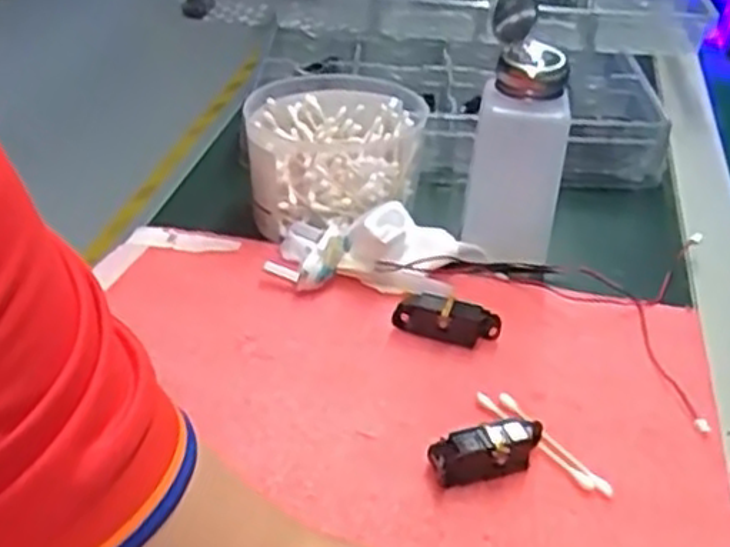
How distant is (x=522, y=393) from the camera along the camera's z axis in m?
0.454

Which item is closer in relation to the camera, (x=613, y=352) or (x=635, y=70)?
(x=613, y=352)

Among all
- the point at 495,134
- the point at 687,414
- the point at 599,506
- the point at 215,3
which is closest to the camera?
the point at 599,506

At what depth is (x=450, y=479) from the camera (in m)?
0.395

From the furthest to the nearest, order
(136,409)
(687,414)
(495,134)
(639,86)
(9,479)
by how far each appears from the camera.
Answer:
(639,86) > (495,134) > (687,414) > (136,409) > (9,479)

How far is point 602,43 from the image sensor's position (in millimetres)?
734

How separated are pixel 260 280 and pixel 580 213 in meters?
0.249

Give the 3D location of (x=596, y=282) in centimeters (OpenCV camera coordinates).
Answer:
(14.0, 0.5, 54.1)

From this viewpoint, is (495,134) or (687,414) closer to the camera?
(687,414)

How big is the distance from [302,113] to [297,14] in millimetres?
209

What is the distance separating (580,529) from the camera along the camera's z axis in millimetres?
384

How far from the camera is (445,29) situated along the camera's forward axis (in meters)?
0.774

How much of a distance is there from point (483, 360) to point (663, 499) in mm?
114

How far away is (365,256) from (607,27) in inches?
13.57

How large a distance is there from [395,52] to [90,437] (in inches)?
22.67

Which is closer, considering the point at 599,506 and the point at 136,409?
the point at 136,409

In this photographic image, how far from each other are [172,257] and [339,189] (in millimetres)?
112

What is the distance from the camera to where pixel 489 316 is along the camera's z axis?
0.476 m

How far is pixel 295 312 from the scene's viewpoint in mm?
498

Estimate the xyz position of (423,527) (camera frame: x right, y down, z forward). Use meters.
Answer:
(0.025, 0.109, 0.380)

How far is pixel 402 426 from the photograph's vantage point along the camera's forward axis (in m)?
0.424

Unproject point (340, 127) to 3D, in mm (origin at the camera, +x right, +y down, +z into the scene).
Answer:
(-16, -95, 577)

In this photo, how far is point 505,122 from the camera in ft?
1.678
